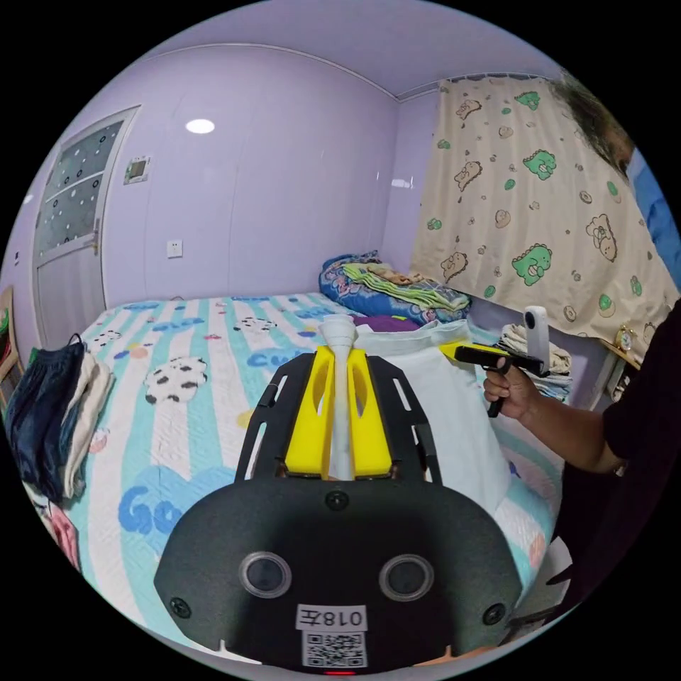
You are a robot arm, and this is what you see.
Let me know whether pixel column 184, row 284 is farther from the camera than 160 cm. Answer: no
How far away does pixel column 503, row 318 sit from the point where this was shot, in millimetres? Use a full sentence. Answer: In this image, the depth of pixel column 503, row 318 is roughly 938 mm.
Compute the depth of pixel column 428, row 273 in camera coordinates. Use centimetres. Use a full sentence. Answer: In camera coordinates, pixel column 428, row 273 has a depth of 127.9 cm.
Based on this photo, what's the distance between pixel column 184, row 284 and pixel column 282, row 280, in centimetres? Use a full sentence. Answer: Pixel column 184, row 284 and pixel column 282, row 280 are 66.6 cm apart.
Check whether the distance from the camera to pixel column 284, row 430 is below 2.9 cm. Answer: no
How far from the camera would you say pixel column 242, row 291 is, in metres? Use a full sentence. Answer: The camera is separated from pixel column 242, row 291 by 1.188 m.
